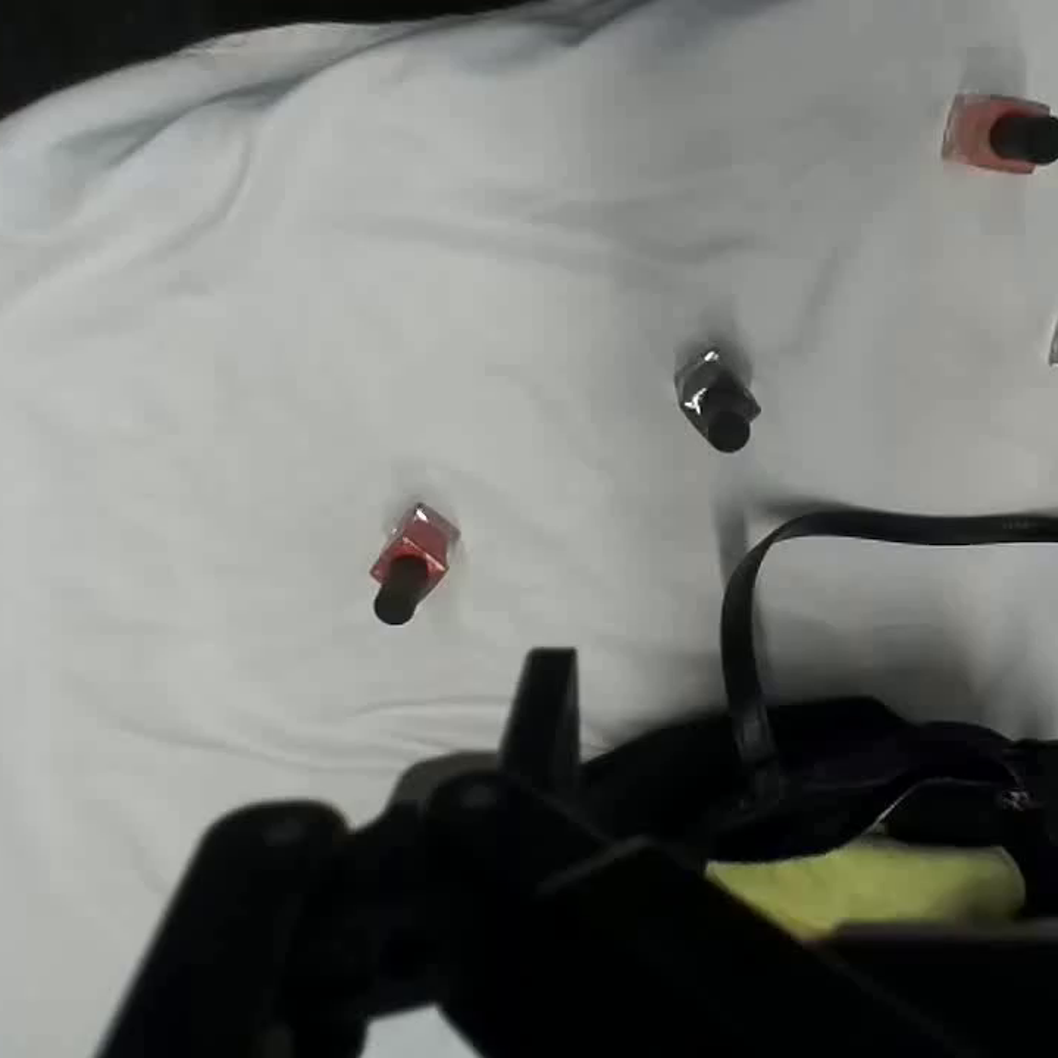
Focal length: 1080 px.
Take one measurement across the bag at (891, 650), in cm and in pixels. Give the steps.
Real span ≈ 16.3 cm
Opposite edges: (860, 836), (914, 516)
Span in pixels = √((914 − 860)² + (836 − 516)²) = 325 px
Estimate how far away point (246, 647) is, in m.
0.55
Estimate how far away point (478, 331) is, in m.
0.49
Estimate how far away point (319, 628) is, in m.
0.54
